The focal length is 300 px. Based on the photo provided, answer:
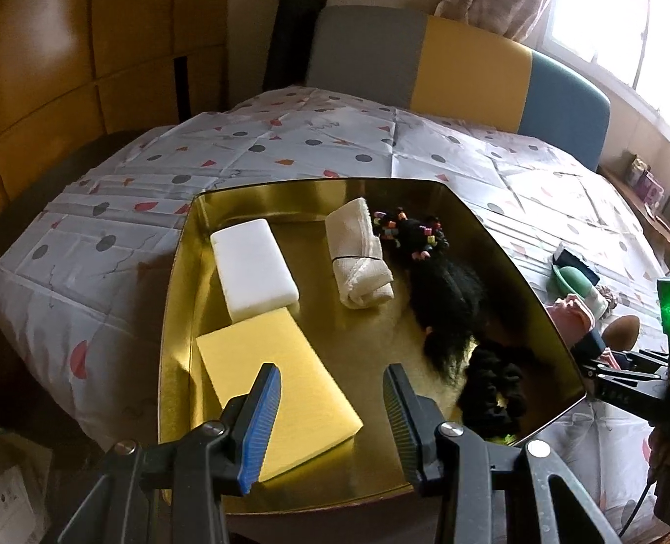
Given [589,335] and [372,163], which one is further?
[372,163]

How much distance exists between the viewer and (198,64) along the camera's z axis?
0.959m

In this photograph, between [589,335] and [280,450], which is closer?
[280,450]

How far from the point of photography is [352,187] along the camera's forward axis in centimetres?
31.5

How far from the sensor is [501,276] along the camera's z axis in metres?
0.247

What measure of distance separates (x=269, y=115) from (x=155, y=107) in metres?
0.604

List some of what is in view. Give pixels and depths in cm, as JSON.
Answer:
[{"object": "cream cloth roll", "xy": [360, 262], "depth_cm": 24.9}, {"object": "white sponge", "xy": [254, 269], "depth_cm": 24.5}, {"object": "gold tray", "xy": [181, 291], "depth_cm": 20.9}, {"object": "black scrunchie", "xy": [491, 390], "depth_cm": 18.4}]

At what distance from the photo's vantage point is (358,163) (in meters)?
0.450

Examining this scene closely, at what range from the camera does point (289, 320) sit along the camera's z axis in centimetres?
20.4

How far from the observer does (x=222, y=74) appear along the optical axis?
3.724 feet

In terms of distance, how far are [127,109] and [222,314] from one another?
3.140 ft

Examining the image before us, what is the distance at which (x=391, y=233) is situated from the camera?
0.958ft

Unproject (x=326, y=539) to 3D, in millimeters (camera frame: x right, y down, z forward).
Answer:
(-5, 162, 131)

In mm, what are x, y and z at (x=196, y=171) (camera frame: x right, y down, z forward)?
(-209, -155, 409)

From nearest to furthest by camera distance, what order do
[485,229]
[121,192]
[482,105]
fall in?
[485,229] < [121,192] < [482,105]

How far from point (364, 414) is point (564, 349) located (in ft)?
0.520

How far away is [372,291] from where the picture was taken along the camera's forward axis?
235 mm

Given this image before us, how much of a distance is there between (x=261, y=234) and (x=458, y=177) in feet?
1.229
